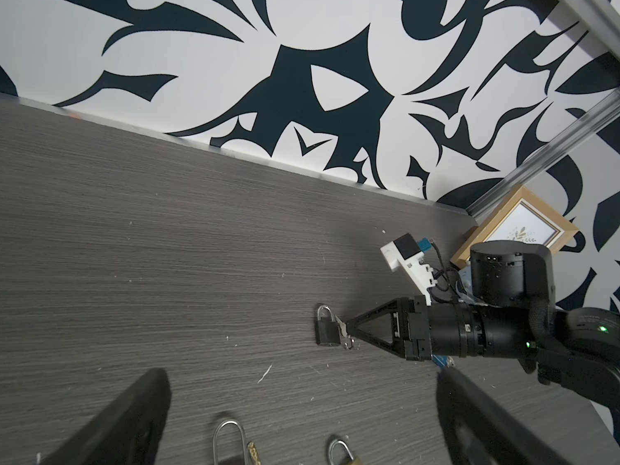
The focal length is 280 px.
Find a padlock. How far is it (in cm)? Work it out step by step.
Pixel: (326, 328)
Opposite edges: (327, 305), (328, 345)
Size in the image = √((328 − 327)² + (345 − 305)²) = 40 px
True size ≈ 5.5 cm
Distance from the camera = focal length × true size ÷ size in the image = 280 × 5.5 ÷ 40 = 38.5 cm
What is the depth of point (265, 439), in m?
0.278
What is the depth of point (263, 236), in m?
0.426
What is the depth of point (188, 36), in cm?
38.8
